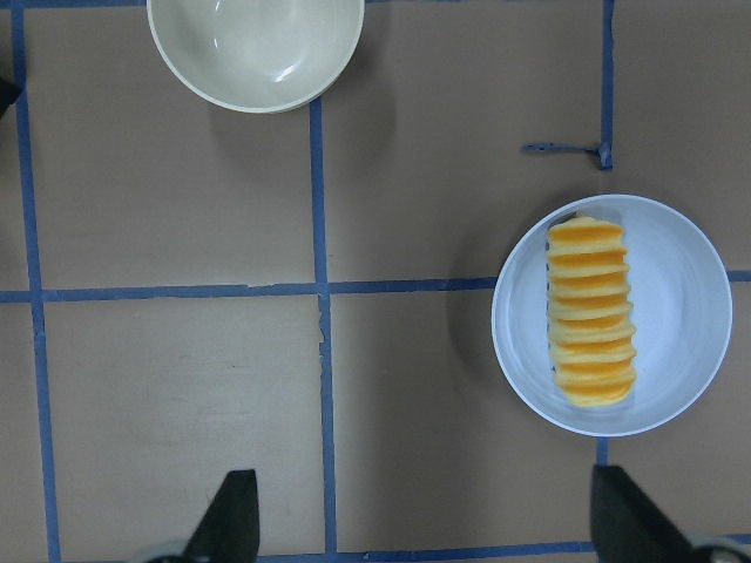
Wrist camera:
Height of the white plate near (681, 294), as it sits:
0.03 meters
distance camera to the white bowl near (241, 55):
0.43 meters
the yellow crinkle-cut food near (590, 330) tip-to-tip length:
0.15 meters
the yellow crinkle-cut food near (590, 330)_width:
0.06 meters
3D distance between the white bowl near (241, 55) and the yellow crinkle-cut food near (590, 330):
0.35 meters
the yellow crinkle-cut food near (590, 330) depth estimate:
0.44 meters
